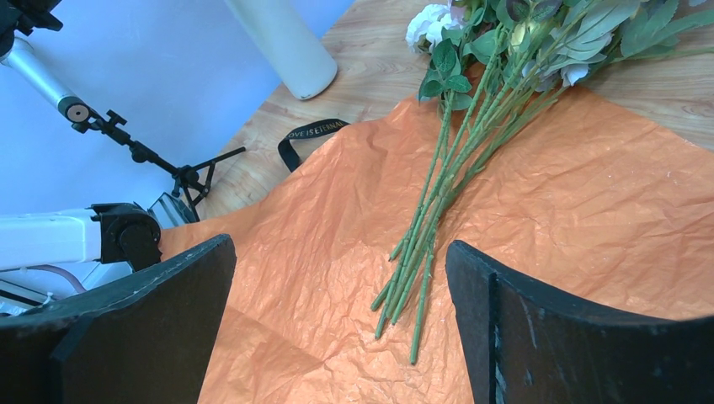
> How far must the jaws travel forward to reach the level of the black strap?
about 36.4 centimetres
> Horizontal alignment with the black strap requires moving which way, left or right?
left
